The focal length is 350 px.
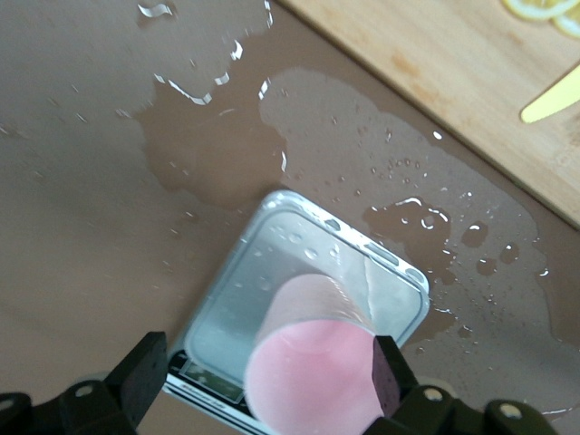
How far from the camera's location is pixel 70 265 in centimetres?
29.1

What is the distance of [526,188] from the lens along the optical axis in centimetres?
26.4

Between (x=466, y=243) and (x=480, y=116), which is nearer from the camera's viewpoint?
(x=480, y=116)

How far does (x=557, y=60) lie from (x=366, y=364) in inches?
9.34

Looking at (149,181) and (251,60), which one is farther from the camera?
(149,181)

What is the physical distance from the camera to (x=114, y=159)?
27.0 centimetres

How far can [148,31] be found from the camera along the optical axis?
24.8 cm

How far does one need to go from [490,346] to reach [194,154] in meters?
0.298

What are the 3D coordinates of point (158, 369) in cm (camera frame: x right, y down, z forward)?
(-5.5, 6.1, 14.3)

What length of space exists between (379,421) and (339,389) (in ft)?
0.367

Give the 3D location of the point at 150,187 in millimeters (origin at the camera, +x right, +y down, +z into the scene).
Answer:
(-111, -27, 275)

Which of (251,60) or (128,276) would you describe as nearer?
(251,60)

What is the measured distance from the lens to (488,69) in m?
0.238

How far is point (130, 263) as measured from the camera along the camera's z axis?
29.0 centimetres

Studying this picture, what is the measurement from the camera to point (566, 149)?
250 millimetres

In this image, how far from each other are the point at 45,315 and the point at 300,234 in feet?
0.785

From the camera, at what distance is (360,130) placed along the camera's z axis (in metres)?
0.263

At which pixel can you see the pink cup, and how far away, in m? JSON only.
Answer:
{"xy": [314, 366], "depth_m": 0.210}
